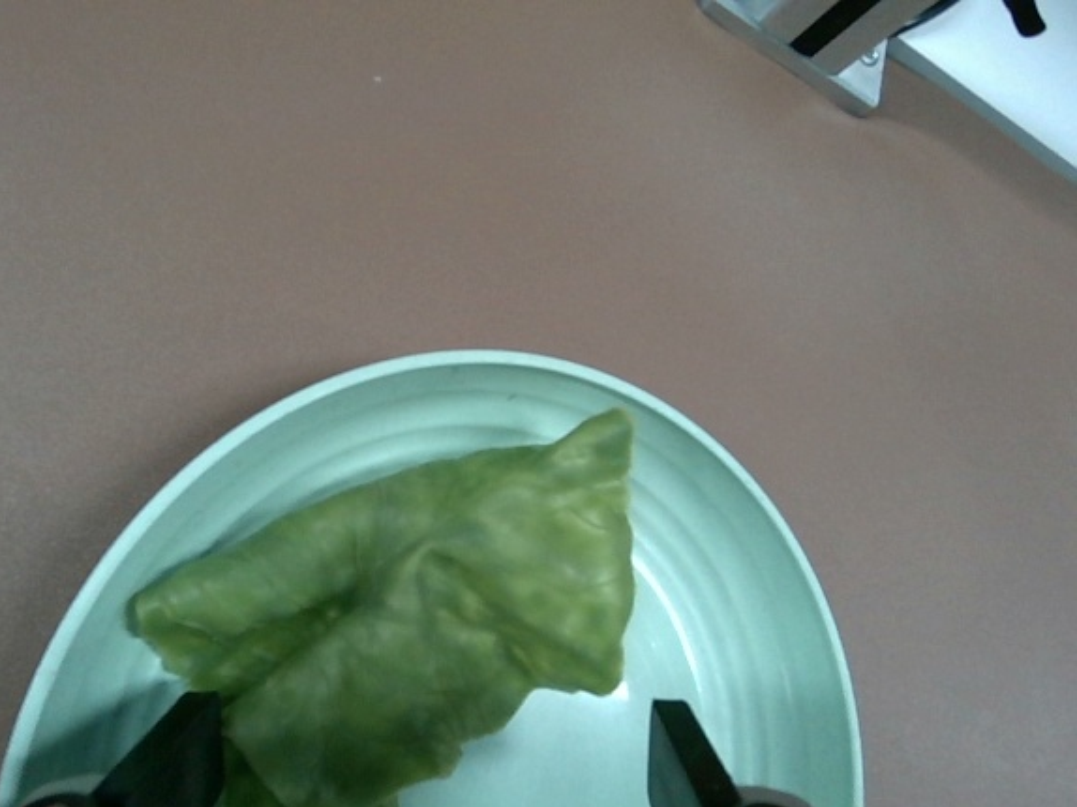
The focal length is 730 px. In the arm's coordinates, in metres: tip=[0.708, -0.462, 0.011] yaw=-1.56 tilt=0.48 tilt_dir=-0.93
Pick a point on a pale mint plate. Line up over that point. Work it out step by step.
Pale mint plate: at (758, 618)
Going straight down, the gripper lands at: (436, 733)
Offset right in the image ≈ 0.093 m
Offset up in the image ≈ 0.023 m
Image right, in the arm's axes = (cos(yaw), sin(yaw)) = (cos(-1.56), sin(-1.56)) = (0.011, -1.000)
Image up, in the arm's axes = (-sin(yaw), cos(yaw)) = (1.000, 0.011)
Move = offset right · image right + offset up · image up = 0.093 · (0.011, -1.000) + 0.023 · (1.000, 0.011) = (0.024, -0.093) m
Goal = tip + move = (0.708, -0.462) + (0.024, -0.093) = (0.732, -0.555) m
Length of the move = √(0.024² + (-0.093)²) = 0.096 m
Lined up before the move (within 0.02 m)? 0.096 ≥ 0.02, so no
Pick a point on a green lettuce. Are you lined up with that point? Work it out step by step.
Green lettuce: at (423, 618)
Going straight down, the gripper lands at: (436, 733)
Offset right in the image ≈ -0.008 m
Offset up in the image ≈ 0.026 m
Image right, in the arm's axes = (cos(yaw), sin(yaw)) = (cos(-1.56), sin(-1.56)) = (0.011, -1.000)
Image up, in the arm's axes = (-sin(yaw), cos(yaw)) = (1.000, 0.011)
Move = offset right · image right + offset up · image up = -0.008 · (0.011, -1.000) + 0.026 · (1.000, 0.011) = (0.026, 0.008) m
Goal = tip + move = (0.708, -0.462) + (0.026, 0.008) = (0.734, -0.454) m
Length of the move = √(0.026² + 0.008²) = 0.027 m
Lined up (within 0.02 m)? 0.027 ≥ 0.02, so no
